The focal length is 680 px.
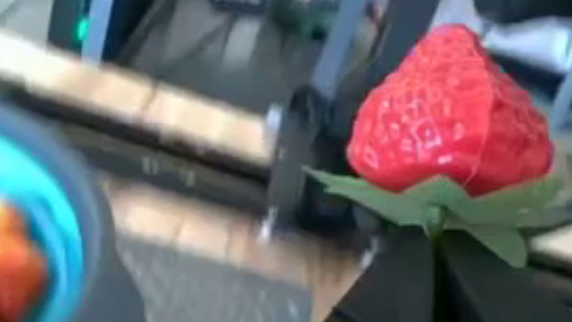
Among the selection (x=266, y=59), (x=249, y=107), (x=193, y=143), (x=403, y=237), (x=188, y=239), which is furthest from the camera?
(x=266, y=59)

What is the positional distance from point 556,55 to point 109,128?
1.829m

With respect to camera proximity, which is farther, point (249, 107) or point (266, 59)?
point (266, 59)

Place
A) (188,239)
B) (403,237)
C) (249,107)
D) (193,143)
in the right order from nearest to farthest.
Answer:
(403,237), (188,239), (193,143), (249,107)

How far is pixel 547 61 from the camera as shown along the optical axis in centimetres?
217.7

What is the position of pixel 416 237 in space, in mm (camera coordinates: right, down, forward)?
(20, 11, 100)

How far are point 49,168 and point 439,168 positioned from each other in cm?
27.1

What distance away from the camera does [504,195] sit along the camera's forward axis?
103 millimetres

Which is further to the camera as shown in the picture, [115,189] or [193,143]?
[193,143]

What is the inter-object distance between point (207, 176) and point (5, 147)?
14.00 inches

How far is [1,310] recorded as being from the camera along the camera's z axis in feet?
0.970

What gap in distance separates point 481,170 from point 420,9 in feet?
1.658

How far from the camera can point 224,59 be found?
8.210 feet

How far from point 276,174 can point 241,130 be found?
10.7 cm

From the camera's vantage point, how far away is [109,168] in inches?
26.15

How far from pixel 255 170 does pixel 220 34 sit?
6.599 feet

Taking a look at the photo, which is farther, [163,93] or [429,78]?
[163,93]

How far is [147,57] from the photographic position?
2.313m

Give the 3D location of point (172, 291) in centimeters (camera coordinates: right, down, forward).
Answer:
(-6.3, 7.4, 39.3)

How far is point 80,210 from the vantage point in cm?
32.1

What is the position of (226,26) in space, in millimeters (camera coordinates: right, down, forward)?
(-228, -535, 2732)

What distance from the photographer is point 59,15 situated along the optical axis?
2211 mm

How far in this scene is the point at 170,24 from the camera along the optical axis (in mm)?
2565
